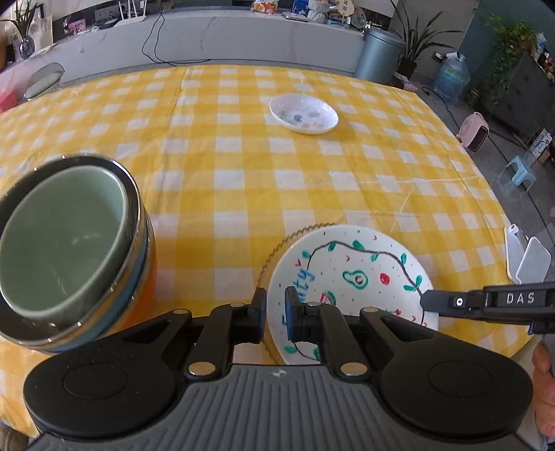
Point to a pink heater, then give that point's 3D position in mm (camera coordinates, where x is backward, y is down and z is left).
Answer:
[475, 132], at (-1149, -607, -1201)

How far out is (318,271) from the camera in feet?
0.66

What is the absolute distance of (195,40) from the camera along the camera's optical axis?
3.908 feet

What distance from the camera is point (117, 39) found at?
1.01 meters

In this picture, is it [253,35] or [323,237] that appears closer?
[323,237]

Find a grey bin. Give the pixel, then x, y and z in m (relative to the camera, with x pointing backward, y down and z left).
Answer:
[378, 52], at (-1.212, -1.092, -0.609)

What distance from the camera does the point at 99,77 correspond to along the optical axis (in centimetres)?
112.0

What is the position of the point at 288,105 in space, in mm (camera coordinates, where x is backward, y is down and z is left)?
(-349, -185, -14)

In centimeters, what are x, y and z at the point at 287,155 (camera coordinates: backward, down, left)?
(-29.6, -9.0, -1.1)

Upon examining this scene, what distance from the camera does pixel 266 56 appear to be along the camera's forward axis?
4.488 ft

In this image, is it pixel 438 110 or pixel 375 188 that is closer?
pixel 375 188

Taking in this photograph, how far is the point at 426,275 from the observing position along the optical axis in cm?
20.1

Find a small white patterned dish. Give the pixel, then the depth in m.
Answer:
[304,113], 0.349 m

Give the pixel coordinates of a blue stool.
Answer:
(519, 172)

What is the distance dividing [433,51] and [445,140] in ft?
6.74

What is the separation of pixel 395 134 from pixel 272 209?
27.2 cm

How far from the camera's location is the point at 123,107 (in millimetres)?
313

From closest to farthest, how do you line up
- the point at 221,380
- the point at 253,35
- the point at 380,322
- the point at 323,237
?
the point at 221,380 → the point at 380,322 → the point at 323,237 → the point at 253,35

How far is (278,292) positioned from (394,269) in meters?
0.11

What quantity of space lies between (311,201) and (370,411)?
23.0cm

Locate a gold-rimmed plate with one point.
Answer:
(274,253)

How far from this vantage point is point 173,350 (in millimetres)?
70

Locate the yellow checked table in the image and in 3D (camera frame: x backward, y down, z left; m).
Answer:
[243,167], at (-0.274, -0.071, 0.038)
